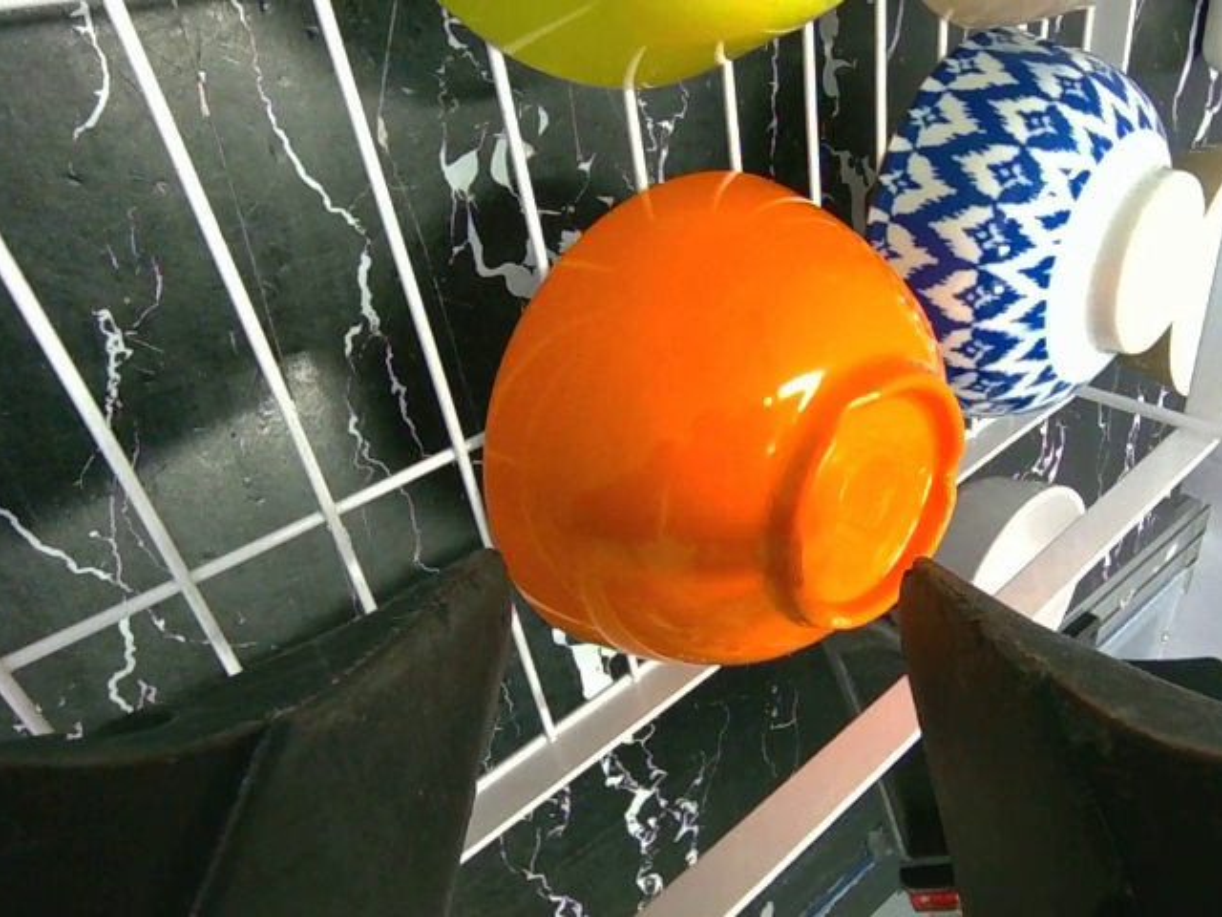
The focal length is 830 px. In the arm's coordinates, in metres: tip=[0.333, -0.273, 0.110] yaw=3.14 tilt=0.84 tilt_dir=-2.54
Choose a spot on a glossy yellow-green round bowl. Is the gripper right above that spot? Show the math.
Glossy yellow-green round bowl: at (602, 42)
Going straight down, the gripper lands at: (673, 548)
Gap right in the image ≈ 0.006 m, ignoring height (the point only appears left of the landing spot because of the viewpoint)
Gap up in the image ≈ 0.085 m
Image right, in the arm's axes = (cos(yaw), sin(yaw)) = (cos(3.14), sin(3.14)) = (-1.000, 0.002)
Image up, in the arm's axes = (-sin(yaw), cos(yaw)) = (-0.002, -1.000)
Move = gap right × image right + gap up × image up = 0.006 × (-1.000, 0.002) + 0.085 × (-0.002, -1.000) = (-0.006, -0.085) m
Target = tip + move = (0.333, -0.273) + (-0.006, -0.085) = (0.327, -0.358) m
Distance to move = √((-0.006)² + (-0.085)²) = 0.085 m
Lined up (within 0.02 m)? 0.085 ≥ 0.02, so no
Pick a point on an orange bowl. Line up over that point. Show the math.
Orange bowl: at (726, 430)
Going straight down, the gripper lands at: (673, 548)
Gap right in the image ≈ 0.011 m
Gap up in the image ≈ 0.021 m
Image right, in the arm's axes = (cos(yaw), sin(yaw)) = (cos(3.14), sin(3.14)) = (-1.000, 0.002)
Image up, in the arm's axes = (-sin(yaw), cos(yaw)) = (-0.002, -1.000)
Move = gap right × image right + gap up × image up = 0.011 × (-1.000, 0.002) + 0.021 × (-0.002, -1.000) = (-0.011, -0.021) m
Target = tip + move = (0.333, -0.273) + (-0.011, -0.021) = (0.322, -0.294) m
Distance to move = √((-0.011)² + (-0.021)²) = 0.024 m
Lined up already (within 0.02 m)? 0.024 ≥ 0.02, so no
